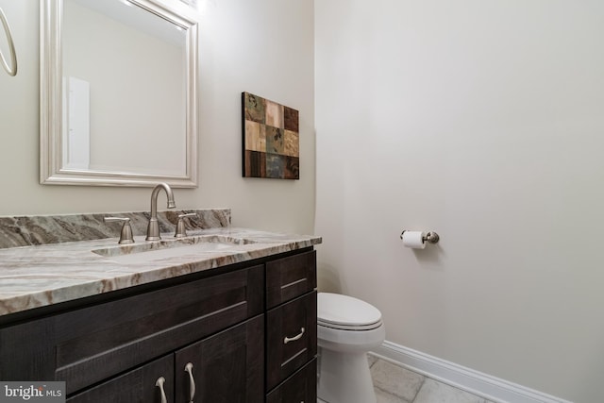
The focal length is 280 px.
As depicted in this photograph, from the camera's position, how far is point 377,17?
182cm

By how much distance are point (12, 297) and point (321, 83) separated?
2.05 meters

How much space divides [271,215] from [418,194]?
2.99 feet

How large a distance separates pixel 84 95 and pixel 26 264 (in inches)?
26.0

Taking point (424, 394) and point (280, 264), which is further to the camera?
point (424, 394)

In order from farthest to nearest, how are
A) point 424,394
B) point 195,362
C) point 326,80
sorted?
point 326,80, point 424,394, point 195,362

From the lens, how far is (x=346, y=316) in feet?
4.50

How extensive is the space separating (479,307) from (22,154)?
208cm

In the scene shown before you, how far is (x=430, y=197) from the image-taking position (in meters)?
1.63

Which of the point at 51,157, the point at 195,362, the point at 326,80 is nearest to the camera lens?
the point at 195,362

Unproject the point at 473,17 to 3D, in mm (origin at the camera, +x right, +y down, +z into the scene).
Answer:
(921, -989, 1493)

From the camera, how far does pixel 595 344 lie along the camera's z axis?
1229 millimetres

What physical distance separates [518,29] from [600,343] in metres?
1.50

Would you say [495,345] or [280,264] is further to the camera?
[495,345]

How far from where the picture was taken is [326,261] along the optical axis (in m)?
2.10

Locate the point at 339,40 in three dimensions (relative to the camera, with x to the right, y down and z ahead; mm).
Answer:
(267, -1156, 1990)

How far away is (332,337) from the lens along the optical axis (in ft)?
4.31

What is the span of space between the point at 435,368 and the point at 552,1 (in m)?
1.97

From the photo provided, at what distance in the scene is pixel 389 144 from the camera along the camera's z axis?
1.79 metres

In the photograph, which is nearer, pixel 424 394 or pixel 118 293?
pixel 118 293

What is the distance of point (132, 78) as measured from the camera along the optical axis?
1148 mm

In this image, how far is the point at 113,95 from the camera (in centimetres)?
109

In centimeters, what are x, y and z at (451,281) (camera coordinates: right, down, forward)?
(85, 46, 158)
